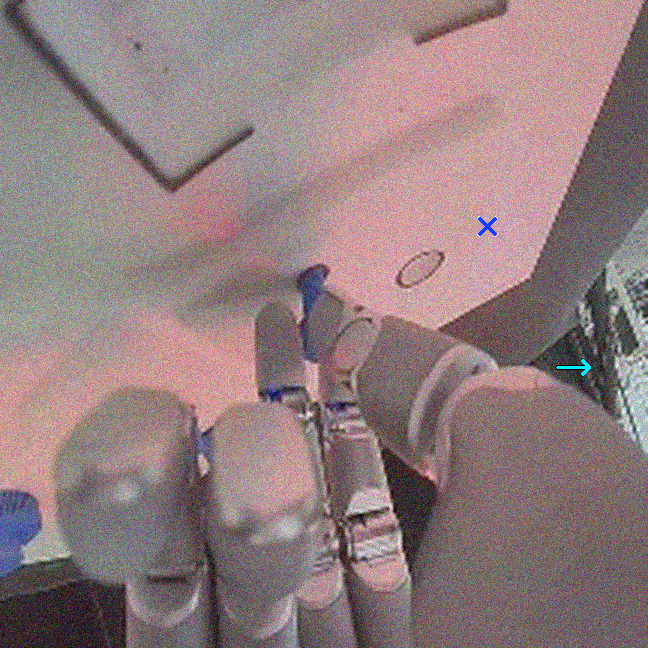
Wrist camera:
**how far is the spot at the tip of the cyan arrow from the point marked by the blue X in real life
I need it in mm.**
Around 622 millimetres, point to point.

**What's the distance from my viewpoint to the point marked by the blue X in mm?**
Close to 176 millimetres.

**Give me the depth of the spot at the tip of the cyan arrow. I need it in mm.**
It's roughly 635 millimetres from the lens.

